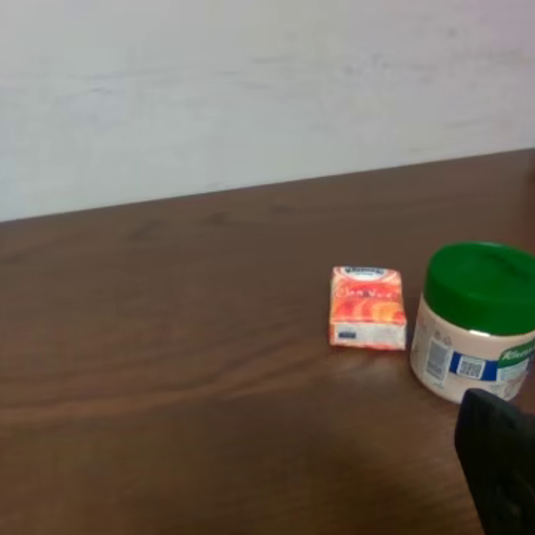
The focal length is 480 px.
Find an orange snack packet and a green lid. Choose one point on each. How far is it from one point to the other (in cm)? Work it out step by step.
Orange snack packet: at (366, 314), depth ≈ 34.0 cm
Green lid: at (489, 284), depth ≈ 26.9 cm
Gap across the image ≈ 5.1 cm
Depth gap = 34.0 − 26.9 = 7.1 cm
Straight-line distance = √(gap across the image² + depth gap²) = √(5.1² + 7.1²) = 8.7 cm
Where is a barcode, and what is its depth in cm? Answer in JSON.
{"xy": [439, 351], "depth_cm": 29.2}
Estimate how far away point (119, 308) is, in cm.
41.8
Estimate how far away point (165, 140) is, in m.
0.573
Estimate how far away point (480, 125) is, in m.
0.621
